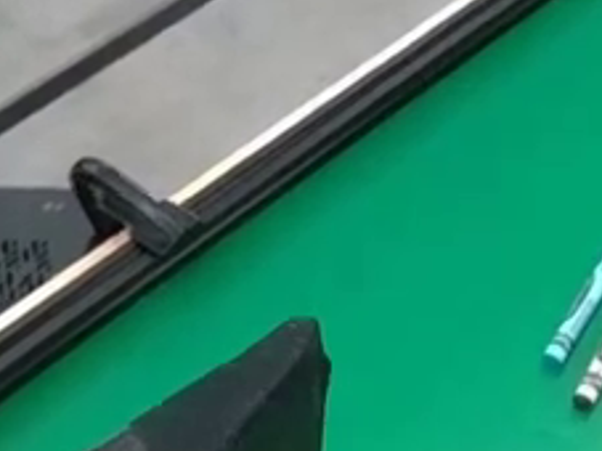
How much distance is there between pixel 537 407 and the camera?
0.333 metres

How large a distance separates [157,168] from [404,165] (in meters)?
1.016

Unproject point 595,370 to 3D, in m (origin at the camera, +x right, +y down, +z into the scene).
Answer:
(0.117, 0.058, 0.331)

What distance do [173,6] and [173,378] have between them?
4.527 ft

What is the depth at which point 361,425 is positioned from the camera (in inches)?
13.51

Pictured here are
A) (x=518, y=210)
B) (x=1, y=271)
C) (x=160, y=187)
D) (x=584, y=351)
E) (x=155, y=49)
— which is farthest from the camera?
(x=155, y=49)

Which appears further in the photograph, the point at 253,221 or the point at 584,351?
the point at 253,221

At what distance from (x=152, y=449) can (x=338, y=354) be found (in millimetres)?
295

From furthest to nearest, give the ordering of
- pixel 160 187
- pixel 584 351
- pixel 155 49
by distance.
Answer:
pixel 155 49
pixel 160 187
pixel 584 351

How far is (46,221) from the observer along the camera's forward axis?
0.781 metres

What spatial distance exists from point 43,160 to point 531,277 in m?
1.209

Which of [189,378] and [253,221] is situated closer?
[189,378]

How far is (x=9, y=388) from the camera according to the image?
381 millimetres

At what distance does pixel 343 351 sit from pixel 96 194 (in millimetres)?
142

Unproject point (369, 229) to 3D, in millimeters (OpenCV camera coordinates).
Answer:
(33, 2, 404)

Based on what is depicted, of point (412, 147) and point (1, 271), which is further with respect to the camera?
point (1, 271)

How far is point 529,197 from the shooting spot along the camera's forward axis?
0.398m

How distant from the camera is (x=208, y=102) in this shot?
1477 mm

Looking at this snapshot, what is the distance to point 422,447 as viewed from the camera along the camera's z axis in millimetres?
332

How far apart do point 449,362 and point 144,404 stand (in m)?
0.127

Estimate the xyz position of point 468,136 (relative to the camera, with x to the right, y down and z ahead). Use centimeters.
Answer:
(8.5, -4.5, 42.9)

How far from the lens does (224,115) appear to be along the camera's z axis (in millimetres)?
1451

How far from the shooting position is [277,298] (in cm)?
38.8
